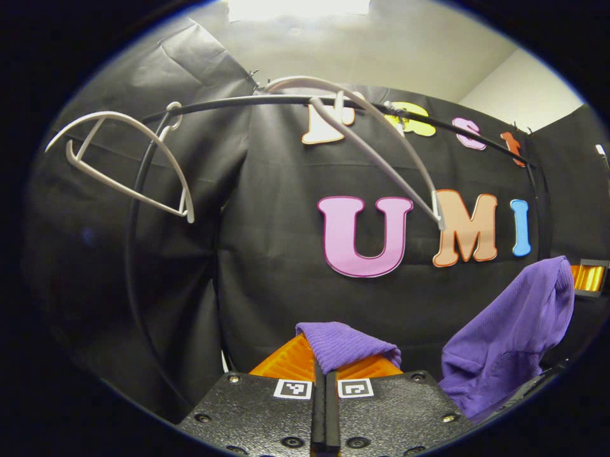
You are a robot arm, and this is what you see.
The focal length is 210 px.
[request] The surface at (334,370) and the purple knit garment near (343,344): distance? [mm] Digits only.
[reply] 25
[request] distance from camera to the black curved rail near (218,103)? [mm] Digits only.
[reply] 226
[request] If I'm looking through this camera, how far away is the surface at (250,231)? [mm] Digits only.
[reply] 628
